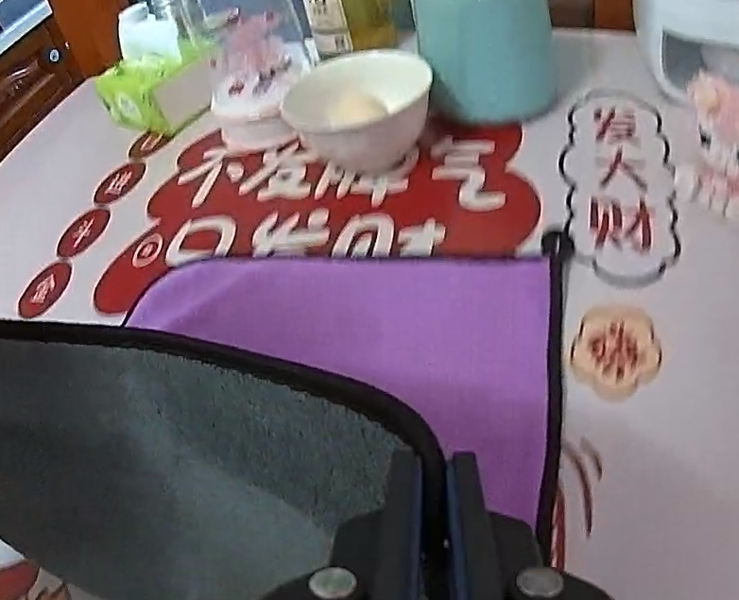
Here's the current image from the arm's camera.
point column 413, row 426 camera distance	13.6 centimetres
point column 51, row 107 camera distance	149.2 centimetres
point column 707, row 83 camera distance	30.7 centimetres
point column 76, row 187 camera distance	54.5 centimetres
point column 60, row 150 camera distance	62.6 centimetres
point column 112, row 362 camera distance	17.9 centimetres
